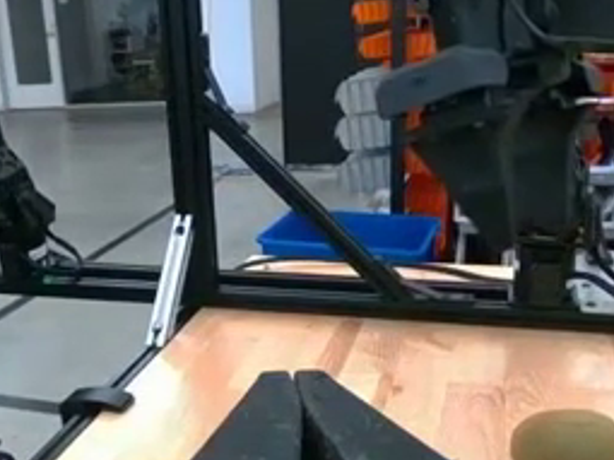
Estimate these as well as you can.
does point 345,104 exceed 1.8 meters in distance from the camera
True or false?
True

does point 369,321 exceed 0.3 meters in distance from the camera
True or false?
True

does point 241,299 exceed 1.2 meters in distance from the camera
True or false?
False

